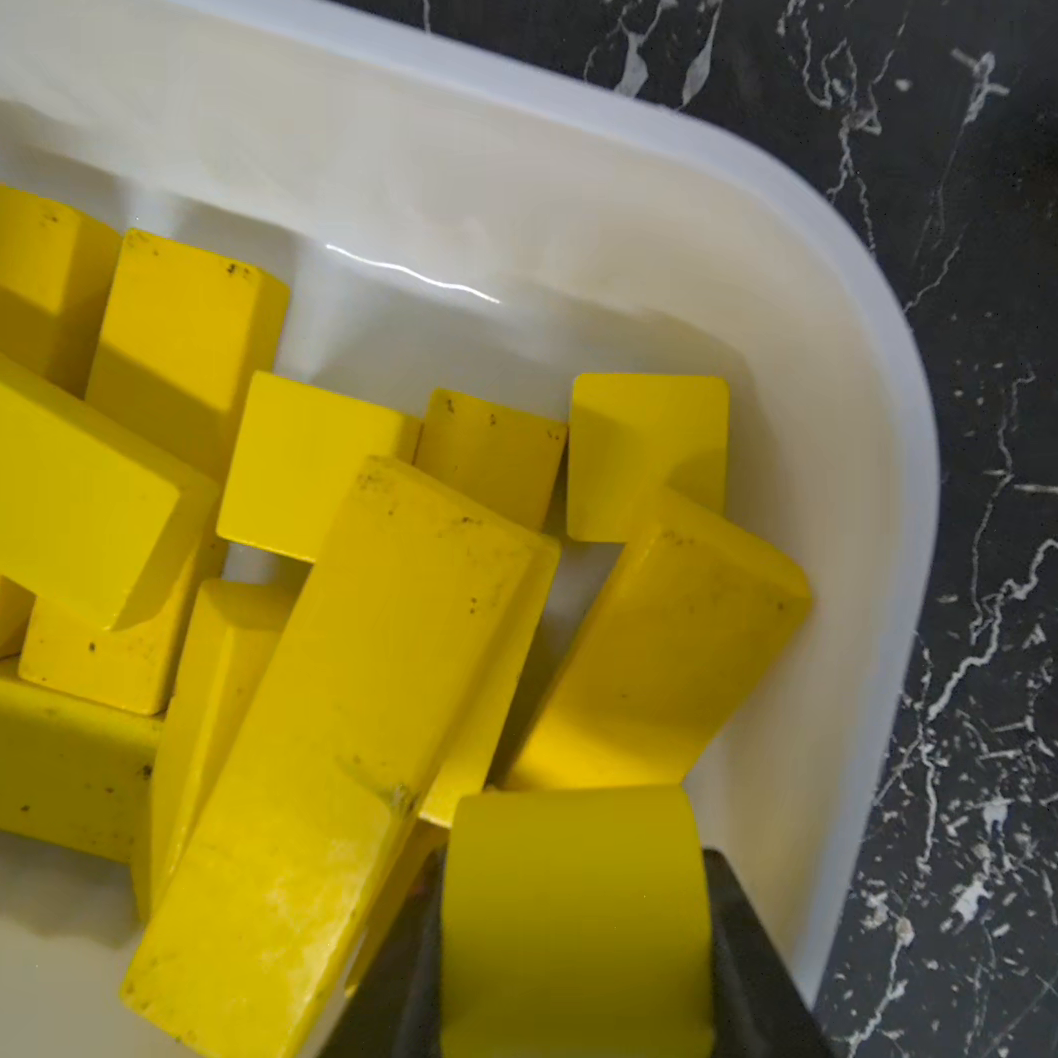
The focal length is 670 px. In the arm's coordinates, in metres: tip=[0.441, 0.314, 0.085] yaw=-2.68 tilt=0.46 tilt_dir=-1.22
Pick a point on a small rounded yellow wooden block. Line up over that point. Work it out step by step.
Small rounded yellow wooden block: at (572, 956)
Going straight down, the gripper lands at: (590, 886)
Error right in the picture ≈ -0.004 m
Error up in the picture ≈ 0.002 m
Picture right, in the arm's axes = (cos(yaw), sin(yaw)) = (cos(-2.68), sin(-2.68)) = (-0.895, -0.445)
Picture up, in the arm's axes = (-sin(yaw), cos(yaw)) = (0.445, -0.895)
Move = error right × picture right + error up × picture up = -0.004 × (-0.895, -0.445) + 0.002 × (0.445, -0.895) = (0.004, 0.000) m
Goal = tip + move = (0.441, 0.314) + (0.004, 0.000) = (0.445, 0.314) m
Length of the move = √(0.004² + 0.000²) = 0.004 m
Lined up to begin with (within 0.02 m)? 0.004 < 0.02, so yes
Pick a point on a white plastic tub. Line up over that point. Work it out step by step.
White plastic tub: at (847, 392)
Going straight down, the gripper lands at: (590, 886)
Error right in the picture ≈ 0.039 m
Error up in the picture ≈ 0.067 m
Picture right, in the arm's axes = (cos(yaw), sin(yaw)) = (cos(-2.68), sin(-2.68)) = (-0.895, -0.445)
Picture up, in the arm's axes = (-sin(yaw), cos(yaw)) = (0.445, -0.895)
Move = error right × picture right + error up × picture up = 0.039 × (-0.895, -0.445) + 0.067 × (0.445, -0.895) = (-0.005, -0.077) m
Goal = tip + move = (0.441, 0.314) + (-0.005, -0.077) = (0.436, 0.237) m
Length of the move = √((-0.005)² + (-0.077)²) = 0.077 m
Lined up to begin with (within 0.02 m)? 0.077 ≥ 0.02, so no
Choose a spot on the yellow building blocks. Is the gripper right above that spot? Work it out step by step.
Yellow building blocks: at (380, 643)
Going straight down, the gripper lands at: (590, 886)
Error right in the picture ≈ -0.032 m
Error up in the picture ≈ 0.030 m
Picture right, in the arm's axes = (cos(yaw), sin(yaw)) = (cos(-2.68), sin(-2.68)) = (-0.895, -0.445)
Picture up, in the arm's axes = (-sin(yaw), cos(yaw)) = (0.445, -0.895)
Move = error right × picture right + error up × picture up = -0.032 × (-0.895, -0.445) + 0.030 × (0.445, -0.895) = (0.042, -0.013) m
Goal = tip + move = (0.441, 0.314) + (0.042, -0.013) = (0.483, 0.301) m
Length of the move = √(0.042² + (-0.013)²) = 0.044 m
Lined up (within 0.02 m)? 0.044 ≥ 0.02, so no
